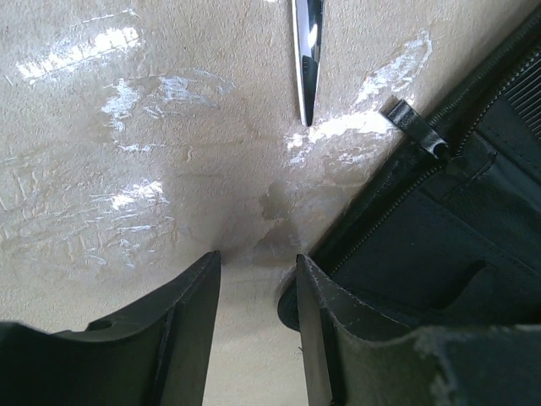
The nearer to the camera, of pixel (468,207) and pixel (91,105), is pixel (91,105).
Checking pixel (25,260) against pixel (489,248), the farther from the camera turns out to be pixel (489,248).
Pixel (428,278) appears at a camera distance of 163 mm.
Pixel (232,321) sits 171 mm from the camera.
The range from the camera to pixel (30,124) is 113 mm.
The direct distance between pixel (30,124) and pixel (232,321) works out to 123 mm.
